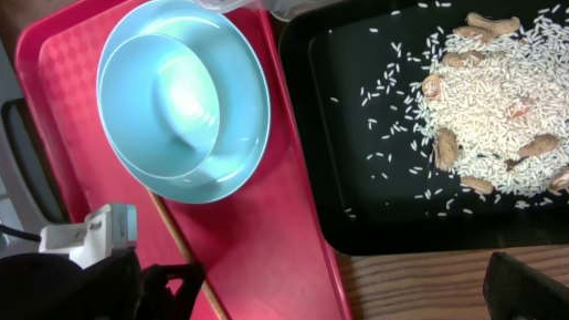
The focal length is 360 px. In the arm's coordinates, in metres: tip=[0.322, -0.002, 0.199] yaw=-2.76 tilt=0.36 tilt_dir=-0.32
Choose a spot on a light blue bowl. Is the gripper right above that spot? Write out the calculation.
Light blue bowl: at (172, 17)
Going straight down, the gripper lands at: (385, 132)
Gap right in the picture ≈ -0.186 m
Gap up in the picture ≈ 0.094 m
Picture right, in the arm's axes = (cos(yaw), sin(yaw)) = (cos(-2.76), sin(-2.76)) = (-0.928, -0.372)
Picture up, in the arm's axes = (-sin(yaw), cos(yaw)) = (0.372, -0.928)
Move = gap right · picture right + gap up · picture up = -0.186 · (-0.928, -0.372) + 0.094 · (0.372, -0.928) = (0.208, -0.018) m
Target = tip + move = (0.322, -0.002) + (0.208, -0.018) = (0.530, -0.020) m
Distance to move = √(0.208² + (-0.018)²) = 0.209 m
Lined up (within 0.02 m)? 0.209 ≥ 0.02, so no
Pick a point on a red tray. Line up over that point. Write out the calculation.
Red tray: at (255, 240)
Going straight down, the gripper lands at: (385, 132)
Gap right in the picture ≈ -0.121 m
Gap up in the picture ≈ -0.115 m
Picture right, in the arm's axes = (cos(yaw), sin(yaw)) = (cos(-2.76), sin(-2.76)) = (-0.928, -0.372)
Picture up, in the arm's axes = (-sin(yaw), cos(yaw)) = (0.372, -0.928)
Move = gap right · picture right + gap up · picture up = -0.121 · (-0.928, -0.372) + (-0.115) · (0.372, -0.928) = (0.070, 0.152) m
Target = tip + move = (0.322, -0.002) + (0.070, 0.152) = (0.392, 0.150) m
Distance to move = √(0.070² + 0.152²) = 0.167 m
Already lined up (within 0.02 m)? 0.167 ≥ 0.02, so no
